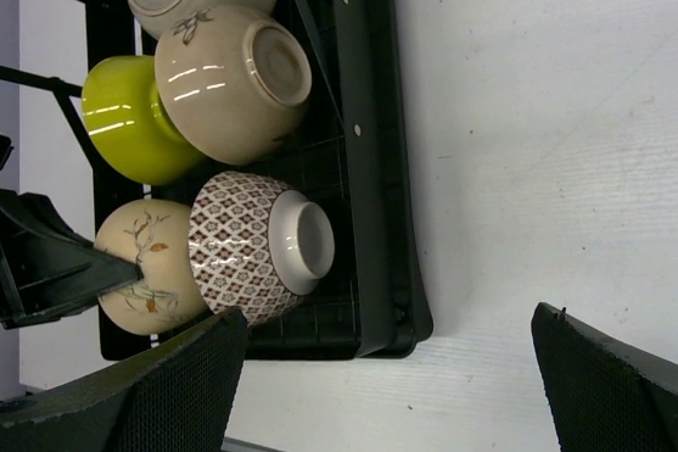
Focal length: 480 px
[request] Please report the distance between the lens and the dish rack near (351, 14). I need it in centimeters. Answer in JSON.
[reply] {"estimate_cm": 34.5}
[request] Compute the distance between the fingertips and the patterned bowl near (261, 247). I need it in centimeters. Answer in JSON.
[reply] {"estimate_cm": 17.9}
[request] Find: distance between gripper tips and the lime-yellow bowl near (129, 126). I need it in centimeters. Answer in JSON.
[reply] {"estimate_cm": 32.7}
